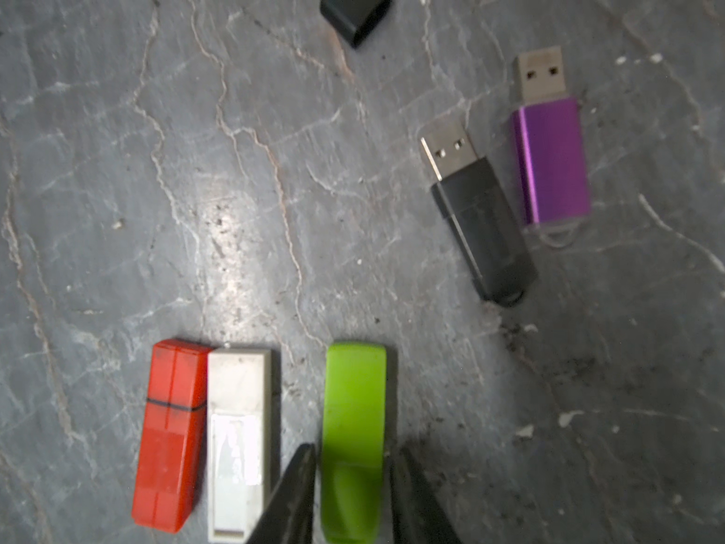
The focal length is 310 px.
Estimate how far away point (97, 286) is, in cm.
10.5
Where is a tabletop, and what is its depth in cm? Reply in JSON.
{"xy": [70, 194], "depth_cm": 10.5}
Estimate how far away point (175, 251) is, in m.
0.10
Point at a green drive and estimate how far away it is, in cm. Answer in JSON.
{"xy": [354, 388], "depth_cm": 9.1}
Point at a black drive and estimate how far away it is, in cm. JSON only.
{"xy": [483, 228], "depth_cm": 9.0}
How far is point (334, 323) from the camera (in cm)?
10.1
